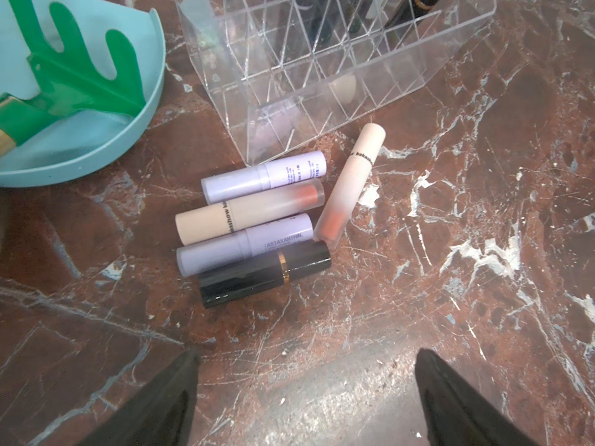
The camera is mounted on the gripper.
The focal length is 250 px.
Operator: Tell me whether point (578, 88) is closer to the camera than point (96, 182). Answer in JSON.
Robot: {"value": false}
Operator: How much distance lies between point (69, 337) and point (96, 182), point to point in centimeters? Answer in JSON.
Robot: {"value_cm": 8.3}
Operator: Which one is deeper in the image, point (169, 384) or point (69, 337)? Answer in JSON.
Robot: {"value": "point (69, 337)"}
Operator: What's the z-distance of point (464, 385) from the camera in centimeters? Answer in JSON.
Robot: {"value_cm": 7.2}
Operator: Range to point (210, 201) in centimeters? Answer in JSON.
Robot: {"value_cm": 15.2}
Operator: Say the depth of point (388, 173). (Unit: centimeters) Answer in JSON.
Robot: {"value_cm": 19.8}
Operator: Any idea how far point (578, 88) is from point (210, 201) in centimeters? Answer in JSON.
Robot: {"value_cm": 40.5}
